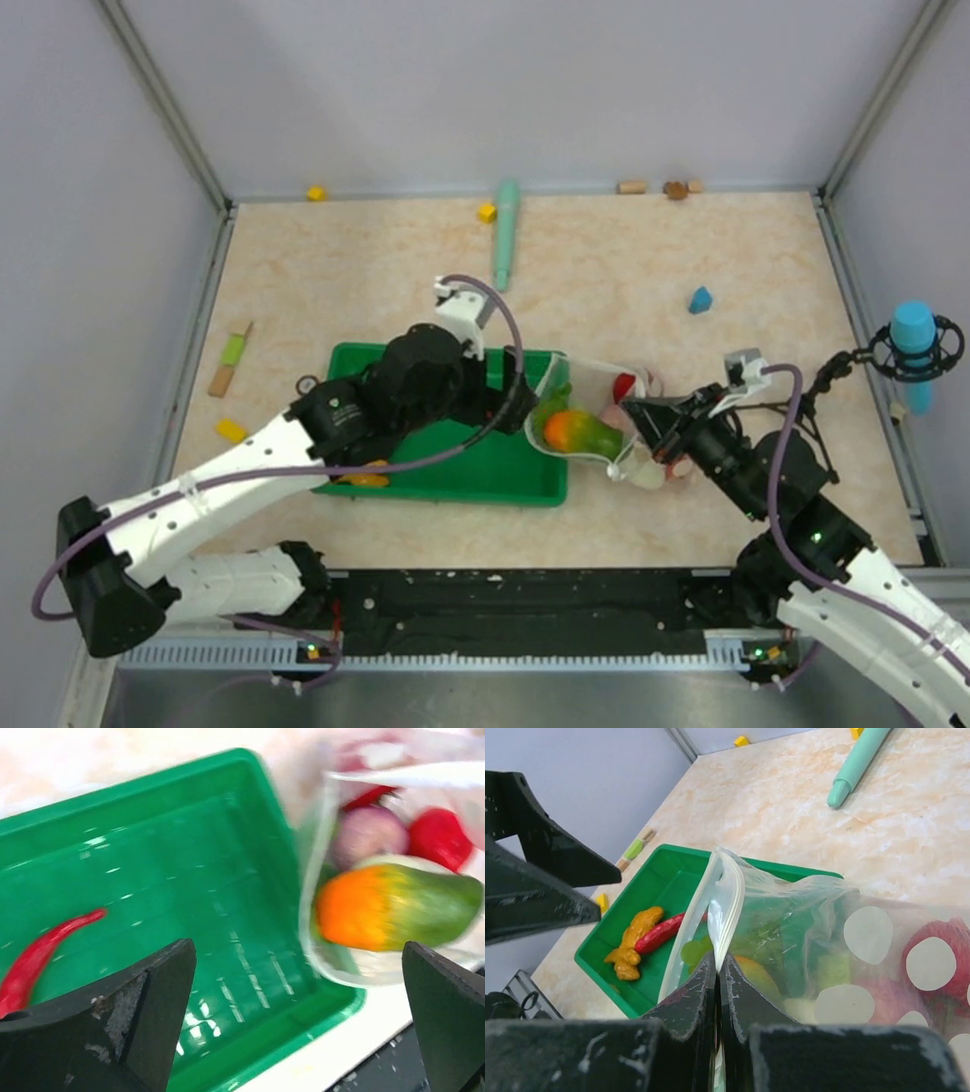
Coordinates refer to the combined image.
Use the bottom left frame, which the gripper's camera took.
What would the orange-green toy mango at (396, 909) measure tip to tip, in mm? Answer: 109 mm
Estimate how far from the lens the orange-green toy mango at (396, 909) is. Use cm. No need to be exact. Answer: 24 cm
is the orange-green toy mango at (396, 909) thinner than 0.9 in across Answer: no
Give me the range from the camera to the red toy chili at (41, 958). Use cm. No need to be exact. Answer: 28 cm
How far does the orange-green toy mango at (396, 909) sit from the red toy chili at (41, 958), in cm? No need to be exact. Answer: 27 cm
